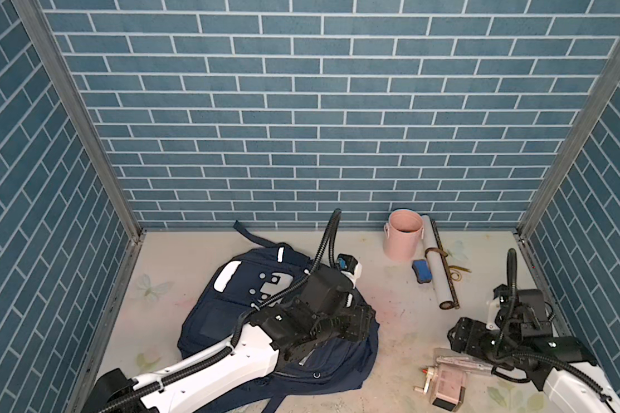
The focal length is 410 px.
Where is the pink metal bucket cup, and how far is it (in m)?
(404, 231), 1.091 m
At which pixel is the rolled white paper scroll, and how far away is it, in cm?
(438, 264), 112.9 cm
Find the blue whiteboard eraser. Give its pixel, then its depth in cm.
(424, 274), 112.2 cm
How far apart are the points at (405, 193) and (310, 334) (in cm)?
68.7
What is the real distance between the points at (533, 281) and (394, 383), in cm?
52.1
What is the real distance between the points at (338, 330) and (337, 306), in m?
0.080
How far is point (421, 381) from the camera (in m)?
0.939
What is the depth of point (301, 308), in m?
0.614
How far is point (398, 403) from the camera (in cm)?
90.5
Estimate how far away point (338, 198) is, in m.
1.185
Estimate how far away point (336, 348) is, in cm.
90.6
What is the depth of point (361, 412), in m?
0.888
